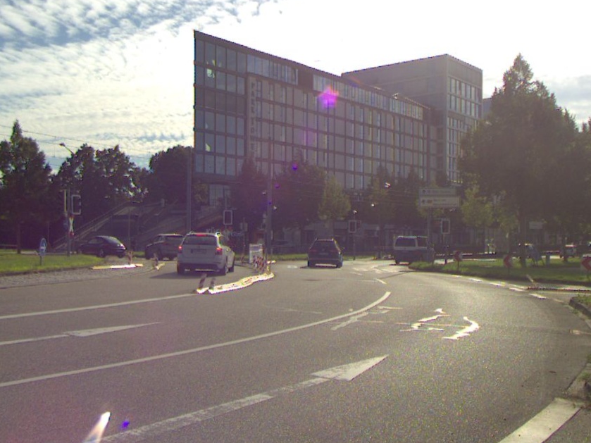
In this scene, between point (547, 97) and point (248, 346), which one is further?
point (547, 97)

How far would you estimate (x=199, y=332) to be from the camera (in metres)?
9.54

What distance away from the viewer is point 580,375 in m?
6.99

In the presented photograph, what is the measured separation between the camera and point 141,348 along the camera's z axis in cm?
800

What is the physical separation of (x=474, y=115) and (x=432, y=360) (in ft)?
152

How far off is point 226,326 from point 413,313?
410 centimetres

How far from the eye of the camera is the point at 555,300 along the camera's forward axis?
16571mm

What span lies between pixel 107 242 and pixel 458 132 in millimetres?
28306

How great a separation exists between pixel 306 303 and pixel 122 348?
621 centimetres

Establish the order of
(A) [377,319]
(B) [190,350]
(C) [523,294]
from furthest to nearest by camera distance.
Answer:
(C) [523,294] > (A) [377,319] > (B) [190,350]

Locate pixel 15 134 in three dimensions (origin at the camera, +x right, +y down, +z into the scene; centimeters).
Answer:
(-2721, -815, 6559)

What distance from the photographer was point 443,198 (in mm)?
44418

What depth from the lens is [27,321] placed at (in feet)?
32.7

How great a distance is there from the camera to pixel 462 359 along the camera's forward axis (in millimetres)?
8290

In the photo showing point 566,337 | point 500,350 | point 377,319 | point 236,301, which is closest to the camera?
point 500,350

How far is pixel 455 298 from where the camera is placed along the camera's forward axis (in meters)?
16.3

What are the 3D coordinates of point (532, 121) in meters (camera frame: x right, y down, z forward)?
(16.27, -6.64, 49.67)

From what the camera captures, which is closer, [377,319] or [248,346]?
[248,346]

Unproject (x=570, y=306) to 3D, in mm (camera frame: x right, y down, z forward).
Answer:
(5886, 1756, 15450)

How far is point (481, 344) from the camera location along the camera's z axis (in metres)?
9.54

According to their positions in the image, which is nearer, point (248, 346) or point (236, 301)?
point (248, 346)

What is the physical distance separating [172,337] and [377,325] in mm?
3654

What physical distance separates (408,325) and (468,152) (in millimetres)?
41719
